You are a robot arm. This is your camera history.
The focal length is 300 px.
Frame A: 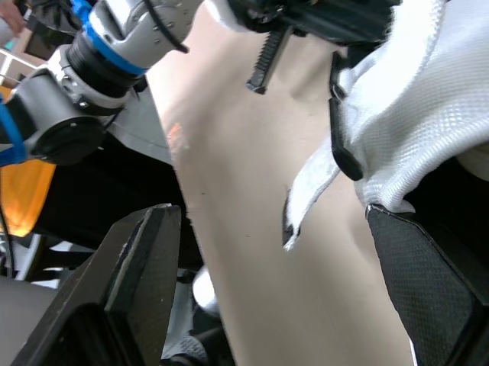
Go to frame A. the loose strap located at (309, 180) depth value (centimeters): 11
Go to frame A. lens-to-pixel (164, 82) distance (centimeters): 38
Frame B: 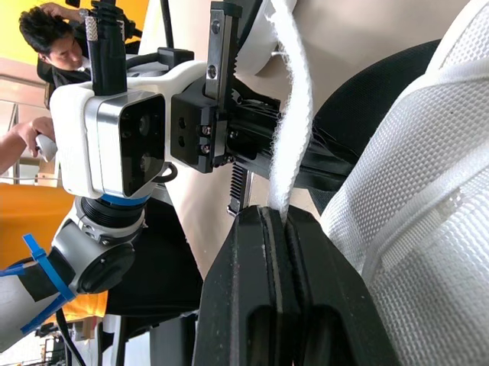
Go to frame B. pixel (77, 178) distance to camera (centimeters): 13
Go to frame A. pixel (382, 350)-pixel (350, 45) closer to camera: pixel (382, 350)
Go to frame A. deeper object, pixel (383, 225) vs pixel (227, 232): pixel (227, 232)
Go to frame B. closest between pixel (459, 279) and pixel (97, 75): pixel (459, 279)
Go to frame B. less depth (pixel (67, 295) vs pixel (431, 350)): pixel (431, 350)
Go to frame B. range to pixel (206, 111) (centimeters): 14
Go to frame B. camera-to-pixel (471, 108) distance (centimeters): 8
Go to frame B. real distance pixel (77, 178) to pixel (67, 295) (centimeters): 20
